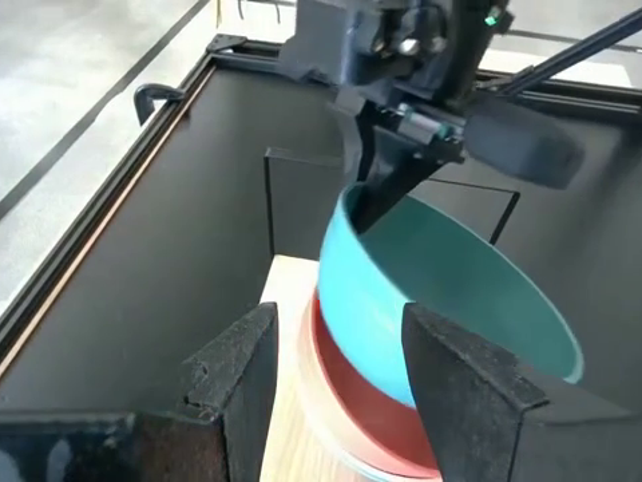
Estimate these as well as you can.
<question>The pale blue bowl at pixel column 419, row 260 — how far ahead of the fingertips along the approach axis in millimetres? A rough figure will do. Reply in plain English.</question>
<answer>165 mm ahead.</answer>
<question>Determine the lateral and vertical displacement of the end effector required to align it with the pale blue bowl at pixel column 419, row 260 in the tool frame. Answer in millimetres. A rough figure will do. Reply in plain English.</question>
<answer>Go 66 mm right and 50 mm down.</answer>
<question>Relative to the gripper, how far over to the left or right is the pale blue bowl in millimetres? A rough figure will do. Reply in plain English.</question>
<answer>From here, 66 mm right.</answer>
